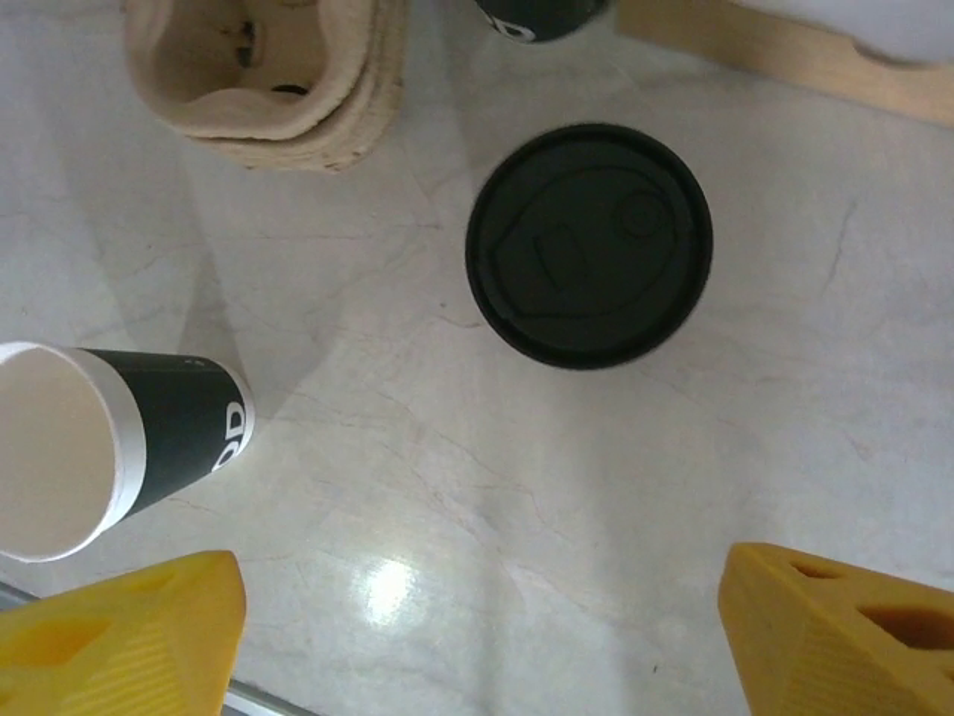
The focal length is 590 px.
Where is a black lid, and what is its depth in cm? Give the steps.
Location: (591, 227)
Edges: (467, 246), (711, 246)
Span in pixels = 711 - 467 = 244 px
Physical span: about 8.6 cm
Distance from the camera = focal length * physical span / span in pixels = 590 * 8.6 / 244 = 20.8 cm
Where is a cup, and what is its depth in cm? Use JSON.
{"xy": [108, 431], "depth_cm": 22.1}
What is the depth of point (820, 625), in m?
0.068
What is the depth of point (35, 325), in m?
0.359
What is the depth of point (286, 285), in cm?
32.0
